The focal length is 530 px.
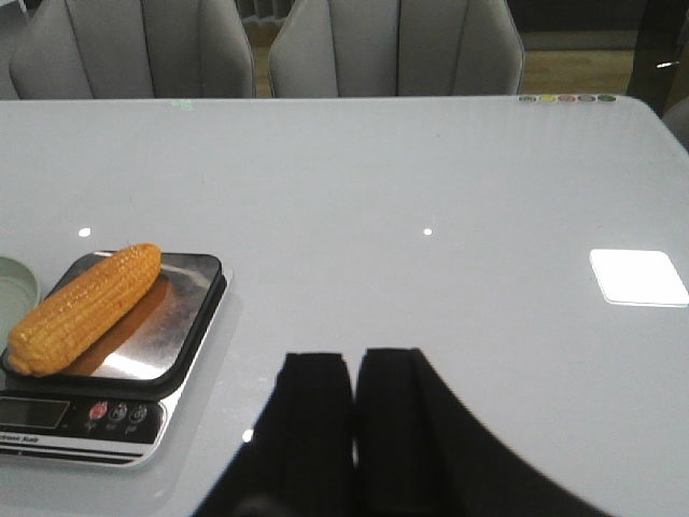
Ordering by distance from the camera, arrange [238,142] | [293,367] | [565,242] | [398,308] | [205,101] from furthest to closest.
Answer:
1. [205,101]
2. [238,142]
3. [565,242]
4. [398,308]
5. [293,367]

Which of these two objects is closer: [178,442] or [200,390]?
[178,442]

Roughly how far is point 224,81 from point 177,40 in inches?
5.75

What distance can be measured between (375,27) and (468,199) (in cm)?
60.8

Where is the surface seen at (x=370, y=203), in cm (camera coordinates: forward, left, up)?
(59.9, -3.4, 4.8)

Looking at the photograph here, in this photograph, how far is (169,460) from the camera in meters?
0.36

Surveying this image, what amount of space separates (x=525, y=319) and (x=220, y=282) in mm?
262

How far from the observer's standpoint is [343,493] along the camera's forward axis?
70 mm

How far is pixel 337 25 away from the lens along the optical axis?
1.05m

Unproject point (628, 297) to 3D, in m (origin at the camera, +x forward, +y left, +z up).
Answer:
(0.462, -0.248, -0.045)

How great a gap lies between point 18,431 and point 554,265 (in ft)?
1.49

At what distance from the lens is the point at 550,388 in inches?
15.54

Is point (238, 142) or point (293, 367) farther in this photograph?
point (238, 142)

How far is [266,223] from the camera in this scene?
0.58 m

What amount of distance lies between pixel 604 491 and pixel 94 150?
2.345 ft

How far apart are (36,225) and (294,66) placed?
59.8 centimetres

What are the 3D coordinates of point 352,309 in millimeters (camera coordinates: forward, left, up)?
(469, -10, -57)

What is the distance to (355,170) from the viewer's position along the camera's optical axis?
0.66 meters

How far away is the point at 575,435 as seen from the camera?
36.4 centimetres

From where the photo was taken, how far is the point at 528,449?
1.173 ft

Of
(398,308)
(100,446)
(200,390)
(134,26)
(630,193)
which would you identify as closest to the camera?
(100,446)

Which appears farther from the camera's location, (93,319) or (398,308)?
(398,308)

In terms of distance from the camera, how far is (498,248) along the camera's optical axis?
52.5 cm
